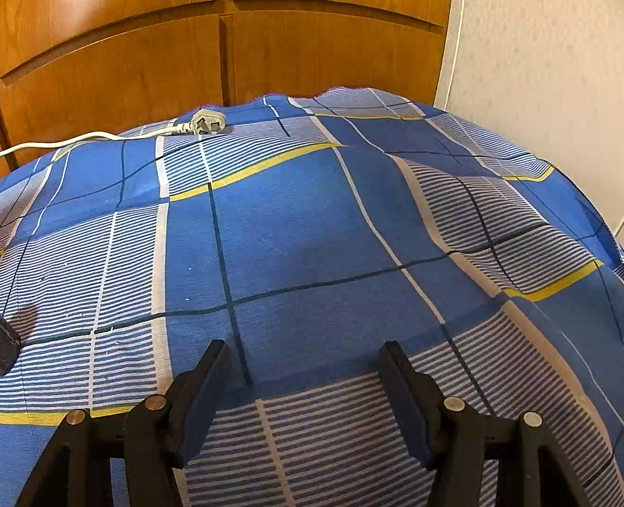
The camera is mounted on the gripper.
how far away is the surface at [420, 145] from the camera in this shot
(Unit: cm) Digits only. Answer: 30.0
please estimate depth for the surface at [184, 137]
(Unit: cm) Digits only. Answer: 22.4
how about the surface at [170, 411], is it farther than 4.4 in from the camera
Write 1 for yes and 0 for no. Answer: 0
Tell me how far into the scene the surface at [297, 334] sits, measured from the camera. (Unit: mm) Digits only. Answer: 127
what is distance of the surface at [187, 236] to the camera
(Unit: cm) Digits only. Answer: 17.0
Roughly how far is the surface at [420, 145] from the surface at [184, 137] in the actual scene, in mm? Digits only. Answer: 248
